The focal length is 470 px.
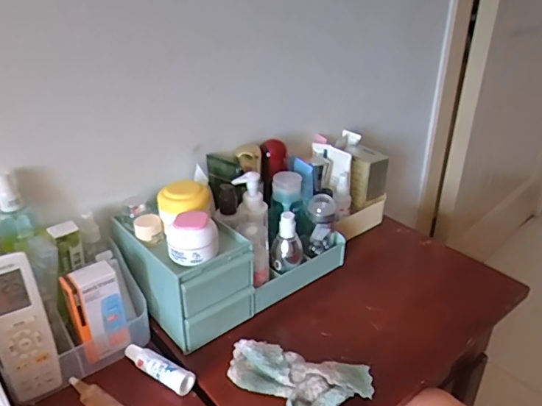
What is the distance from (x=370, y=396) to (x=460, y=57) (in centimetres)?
87.9

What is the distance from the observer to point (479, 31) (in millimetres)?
1075

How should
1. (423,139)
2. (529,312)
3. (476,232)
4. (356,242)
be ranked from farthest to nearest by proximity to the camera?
(529,312), (476,232), (423,139), (356,242)

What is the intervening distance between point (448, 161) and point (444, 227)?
0.24m

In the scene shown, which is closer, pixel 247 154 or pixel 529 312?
pixel 247 154

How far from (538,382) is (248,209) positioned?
149.8 centimetres

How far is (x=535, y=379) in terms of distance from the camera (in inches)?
64.06

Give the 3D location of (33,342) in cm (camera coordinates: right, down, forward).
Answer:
(-25.4, 14.9, 50.1)

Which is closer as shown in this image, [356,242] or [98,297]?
[98,297]

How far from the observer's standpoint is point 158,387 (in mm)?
532

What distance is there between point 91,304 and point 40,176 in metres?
0.17

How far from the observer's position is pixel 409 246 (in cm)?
79.4

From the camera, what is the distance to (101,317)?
21.13 inches

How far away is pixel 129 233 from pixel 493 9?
935 millimetres

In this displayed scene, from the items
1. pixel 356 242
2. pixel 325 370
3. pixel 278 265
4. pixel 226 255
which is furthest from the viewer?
pixel 356 242

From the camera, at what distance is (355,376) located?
0.52 meters

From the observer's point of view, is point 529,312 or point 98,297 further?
point 529,312

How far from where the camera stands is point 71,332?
21.63 inches

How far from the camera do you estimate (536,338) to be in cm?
163.4

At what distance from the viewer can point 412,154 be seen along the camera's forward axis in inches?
50.92

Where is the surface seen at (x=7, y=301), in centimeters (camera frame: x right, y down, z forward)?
(-27.7, 10.3, 49.3)

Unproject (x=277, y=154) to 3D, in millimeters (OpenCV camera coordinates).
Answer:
(11, -76, 726)

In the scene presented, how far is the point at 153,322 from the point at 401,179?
811mm
